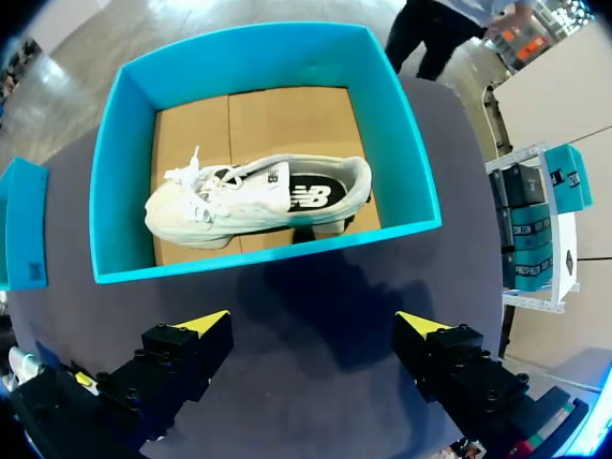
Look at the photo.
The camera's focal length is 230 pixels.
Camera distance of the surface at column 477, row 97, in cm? 142.0
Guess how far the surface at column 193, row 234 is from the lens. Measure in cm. 24.0
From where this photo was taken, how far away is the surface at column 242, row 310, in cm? 30.5
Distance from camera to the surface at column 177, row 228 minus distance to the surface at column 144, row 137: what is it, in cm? -4.0
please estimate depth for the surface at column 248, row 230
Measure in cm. 24.0
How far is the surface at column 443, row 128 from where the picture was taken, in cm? 37.8
